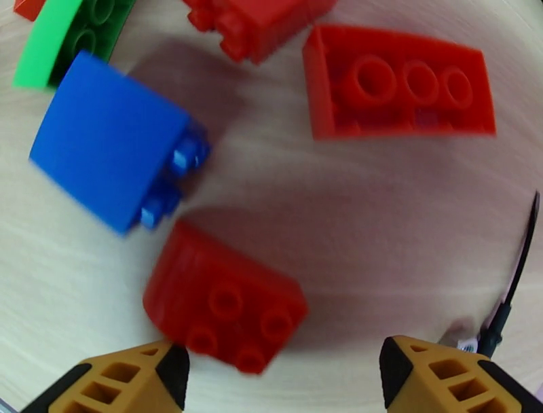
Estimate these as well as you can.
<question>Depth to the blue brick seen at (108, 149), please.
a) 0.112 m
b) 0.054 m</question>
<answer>b</answer>
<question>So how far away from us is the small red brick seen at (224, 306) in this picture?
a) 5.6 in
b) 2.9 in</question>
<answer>b</answer>
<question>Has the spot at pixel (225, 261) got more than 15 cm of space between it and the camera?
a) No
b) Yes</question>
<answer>a</answer>
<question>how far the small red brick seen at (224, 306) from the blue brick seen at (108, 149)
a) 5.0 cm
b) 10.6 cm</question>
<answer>a</answer>
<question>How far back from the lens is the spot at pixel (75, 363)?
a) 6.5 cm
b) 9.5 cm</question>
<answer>b</answer>
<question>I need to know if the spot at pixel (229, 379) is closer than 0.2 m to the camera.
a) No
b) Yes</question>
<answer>b</answer>
